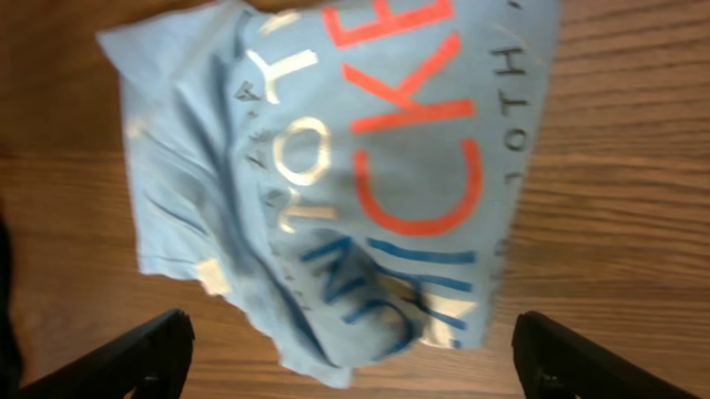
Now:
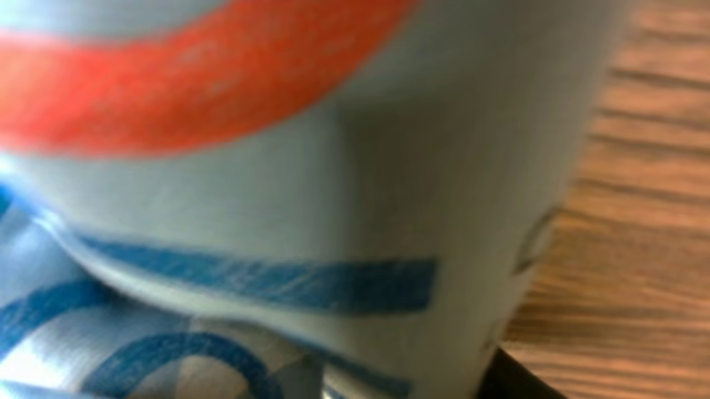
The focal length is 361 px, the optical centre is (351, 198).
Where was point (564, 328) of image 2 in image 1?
[536, 281]
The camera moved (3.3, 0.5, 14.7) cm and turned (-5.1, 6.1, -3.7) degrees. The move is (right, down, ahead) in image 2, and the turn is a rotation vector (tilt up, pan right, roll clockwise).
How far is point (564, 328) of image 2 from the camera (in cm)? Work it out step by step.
Same point in image 1: (536, 281)
Lens distortion: small
Without the rotation = (536, 281) rotated by (5.1, -6.1, 3.7) degrees = (483, 255)
Parallax in x = 483 - 564 = -81 px
Pixels from centre = 483 - 351 = 132 px
Depth = (focal length * move right - pixels from centre * move ahead) / parallax = (361 * 3.3 - 132 * 14.7) / (-81) = (1191.3 - 1940.4) / (-81) = -749.1 / (-81) = 9.2 cm
